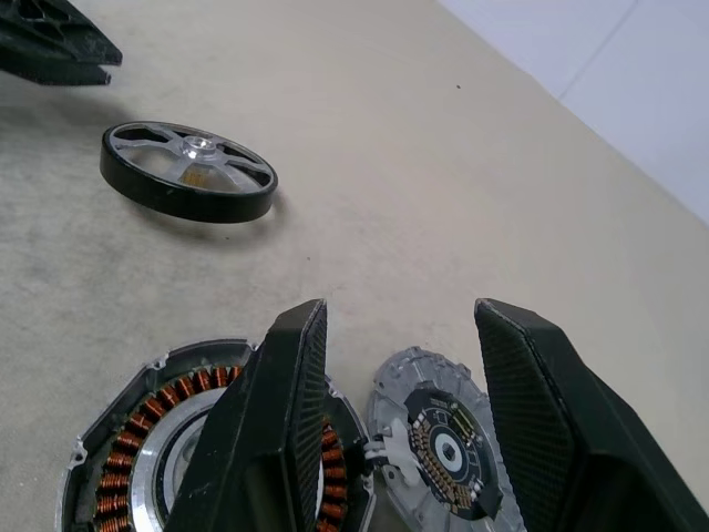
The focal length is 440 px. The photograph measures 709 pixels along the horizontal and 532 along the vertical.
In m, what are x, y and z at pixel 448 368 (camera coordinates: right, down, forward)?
(0.044, 0.046, 0.203)

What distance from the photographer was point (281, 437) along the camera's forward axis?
0.059 m

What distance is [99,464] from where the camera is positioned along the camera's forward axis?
0.124 m

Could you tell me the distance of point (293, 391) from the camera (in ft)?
0.218

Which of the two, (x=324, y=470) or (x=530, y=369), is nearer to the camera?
(x=530, y=369)

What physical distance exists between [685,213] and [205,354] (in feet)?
2.062

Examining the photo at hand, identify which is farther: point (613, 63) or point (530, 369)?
point (613, 63)

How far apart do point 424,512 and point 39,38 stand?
0.834 feet

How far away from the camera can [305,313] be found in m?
0.089

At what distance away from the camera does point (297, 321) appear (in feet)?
0.273

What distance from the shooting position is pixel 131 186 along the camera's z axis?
18.6 cm

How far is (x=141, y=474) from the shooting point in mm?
122

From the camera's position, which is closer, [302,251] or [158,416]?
[158,416]

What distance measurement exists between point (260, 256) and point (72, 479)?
124 mm

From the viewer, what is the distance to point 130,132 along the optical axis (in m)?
0.207

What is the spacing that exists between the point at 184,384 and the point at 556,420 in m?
0.119

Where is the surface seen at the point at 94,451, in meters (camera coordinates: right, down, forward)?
(-0.073, 0.052, 0.124)
